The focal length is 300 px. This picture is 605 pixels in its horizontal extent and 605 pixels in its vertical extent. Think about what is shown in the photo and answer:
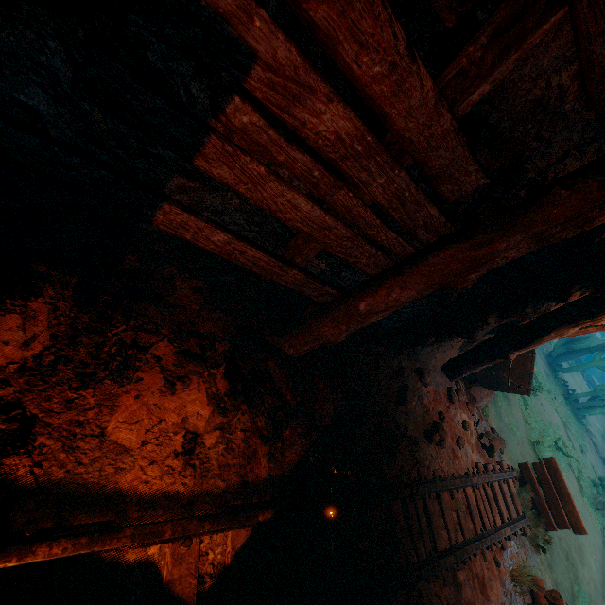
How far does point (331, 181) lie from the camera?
169 cm

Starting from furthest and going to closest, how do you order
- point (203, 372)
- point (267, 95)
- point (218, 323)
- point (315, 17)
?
point (218, 323) > point (203, 372) > point (267, 95) > point (315, 17)

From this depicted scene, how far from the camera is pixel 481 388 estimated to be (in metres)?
6.54

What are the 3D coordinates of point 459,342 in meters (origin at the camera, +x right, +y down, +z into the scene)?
(2.46, 0.63, 4.73)

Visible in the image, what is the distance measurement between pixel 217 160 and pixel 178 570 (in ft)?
7.85

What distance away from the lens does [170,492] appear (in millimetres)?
1949

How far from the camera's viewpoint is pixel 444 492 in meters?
4.12

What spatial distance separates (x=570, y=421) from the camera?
1614 centimetres

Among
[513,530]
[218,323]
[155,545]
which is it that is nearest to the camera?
[155,545]

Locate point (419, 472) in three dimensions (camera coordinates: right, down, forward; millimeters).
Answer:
(1520, 2209, 3938)

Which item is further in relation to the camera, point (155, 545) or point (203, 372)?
point (203, 372)

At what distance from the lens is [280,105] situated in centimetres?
133

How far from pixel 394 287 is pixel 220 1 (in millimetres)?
1845

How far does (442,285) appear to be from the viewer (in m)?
2.19

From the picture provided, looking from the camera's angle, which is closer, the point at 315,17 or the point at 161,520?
the point at 315,17

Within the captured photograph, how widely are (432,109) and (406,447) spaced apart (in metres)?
3.87

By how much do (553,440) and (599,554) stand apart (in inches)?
139

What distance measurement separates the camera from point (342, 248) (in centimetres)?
218

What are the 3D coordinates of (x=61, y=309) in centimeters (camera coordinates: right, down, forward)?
(-163, 5, 205)

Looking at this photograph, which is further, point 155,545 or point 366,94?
point 155,545

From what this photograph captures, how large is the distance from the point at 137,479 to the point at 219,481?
0.55m

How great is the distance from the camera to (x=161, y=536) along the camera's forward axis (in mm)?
1778

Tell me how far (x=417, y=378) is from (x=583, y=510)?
12.3m
